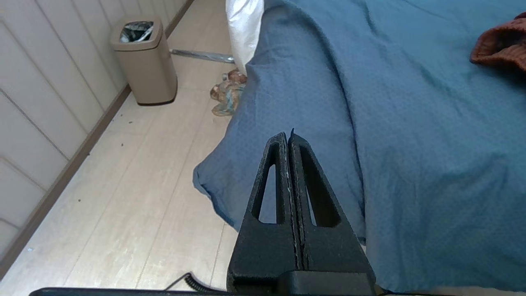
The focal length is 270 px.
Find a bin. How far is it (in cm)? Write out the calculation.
Pixel: (143, 56)
Edges: (121, 67), (170, 53)
Size in the image = √((170 − 121)² + (67 − 53)²) = 51 px
Physical size ≈ 20.3 cm
Depth = focal length × physical size ÷ size in the image = 270 × 20.3 ÷ 51 = 107.5 cm
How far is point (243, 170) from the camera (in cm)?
36.2
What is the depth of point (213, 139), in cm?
116.8
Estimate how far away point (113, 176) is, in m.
1.05
